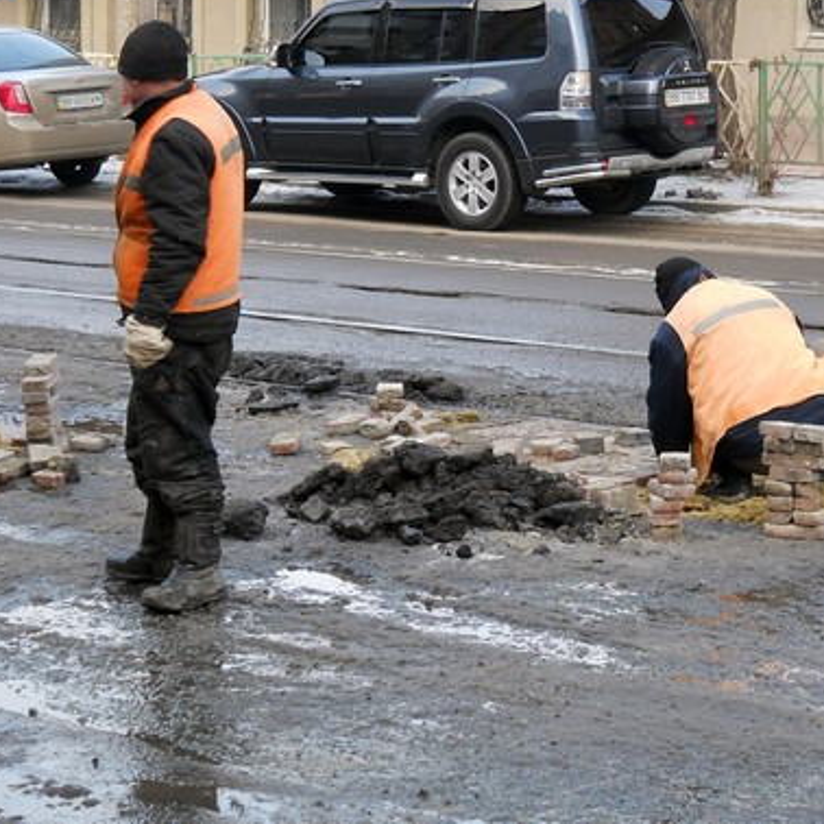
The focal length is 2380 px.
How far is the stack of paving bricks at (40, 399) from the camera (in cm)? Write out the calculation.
Opposite edges: (39, 353), (40, 444)
True size ≈ 35.5 cm
Size in the image = √((40 − 39)² + (444 − 353)²) = 91 px
Depth = focal length × true size ÷ size in the image = 2380 × 35.5 ÷ 91 = 928.5 cm
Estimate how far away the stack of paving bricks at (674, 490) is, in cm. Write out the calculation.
Opposite edges: (671, 452), (671, 537)
True size ≈ 28.9 cm
Size in the image = 537 − 452 = 85 px
Depth = focal length × true size ÷ size in the image = 2380 × 28.9 ÷ 85 = 809.2 cm
